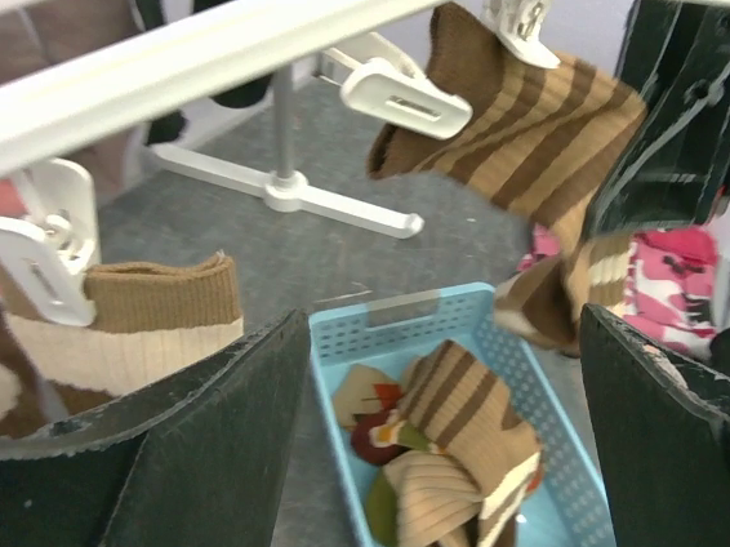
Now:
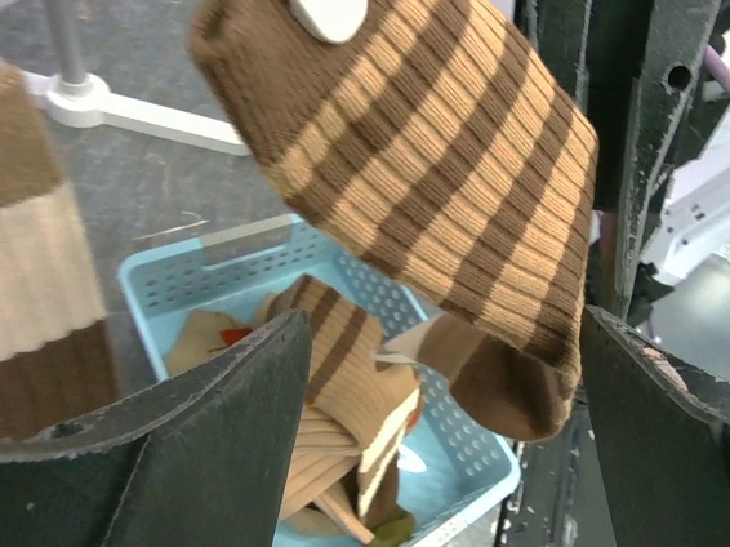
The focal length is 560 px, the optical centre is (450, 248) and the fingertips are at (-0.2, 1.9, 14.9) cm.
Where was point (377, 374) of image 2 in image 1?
[502, 432]
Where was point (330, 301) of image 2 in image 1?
[467, 363]
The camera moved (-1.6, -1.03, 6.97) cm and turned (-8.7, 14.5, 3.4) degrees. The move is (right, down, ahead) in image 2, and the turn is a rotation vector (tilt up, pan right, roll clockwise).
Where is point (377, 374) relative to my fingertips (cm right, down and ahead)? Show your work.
In image 1: (502, 432)
Lens distortion: small
Corrected for the turn = (502, 432) rotated by (8.7, -14.5, -3.4) degrees = (368, 343)
Disparity in y = 343 - 374 = -31 px
Pixels from centre = 343 - 248 = 95 px
Depth = (focal length · move down - pixels from centre · move ahead) / disparity = (560 · (-1.03) - 95 · 6.97) / (-31) = (-576.8 - 662.15) / (-31) = -1238.95 / (-31) = 40.0 cm
Right of the camera = (x - centre x) · depth / focal length = (377 - 450) · 40.0 / 560 = -5.2 cm
Down from the camera = (y - centre y) · depth / focal length = (374 - 248) · 40.0 / 560 = 9.0 cm
From the fingertips = (right, down, depth) - fingertips = (-5.2, 9.0, 40.0) - (-0.2, 1.9, 14.9) = (-5.0, 7.1, 25.1) cm
Would the fingertips close on that exact spot? no
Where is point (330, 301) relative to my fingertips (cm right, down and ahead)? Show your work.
In image 1: (467, 363)
Lens distortion: small
Corrected for the turn = (467, 363) rotated by (8.7, -14.5, -3.4) degrees = (328, 281)
Disparity in y = 281 - 301 = -20 px
Pixels from centre = 281 - 248 = 33 px
Depth = (focal length · move down - pixels from centre · move ahead) / disparity = (560 · (-1.03) - 33 · 6.97) / (-20) = (-576.8 - 230.01) / (-20) = -806.81 / (-20) = 40.3 cm
Right of the camera = (x - centre x) · depth / focal length = (330 - 450) · 40.3 / 560 = -8.6 cm
Down from the camera = (y - centre y) · depth / focal length = (301 - 248) · 40.3 / 560 = 3.8 cm
From the fingertips = (right, down, depth) - fingertips = (-8.6, 3.8, 40.3) - (-0.2, 1.9, 14.9) = (-8.4, 1.9, 25.4) cm
Would the fingertips close on that exact spot? no
